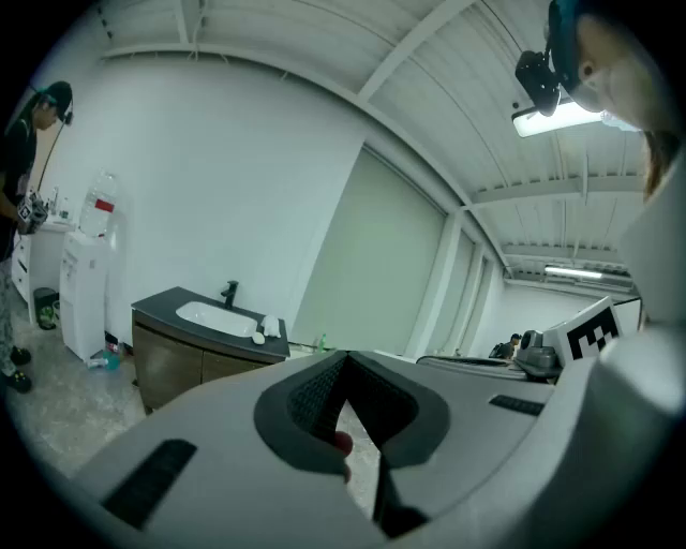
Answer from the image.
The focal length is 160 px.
### Point (219, 192) vs point (316, 178): is the first one nearer the camera?
yes

### Which one is more in the foreground, point (406, 220) or point (307, 325)?
Point (307, 325) is the nearer one.

### Which one's nearer, point (370, 309) or point (474, 290)?
Point (370, 309) is closer.

### Report the depth value at point (307, 168).
That's 3.4 feet.

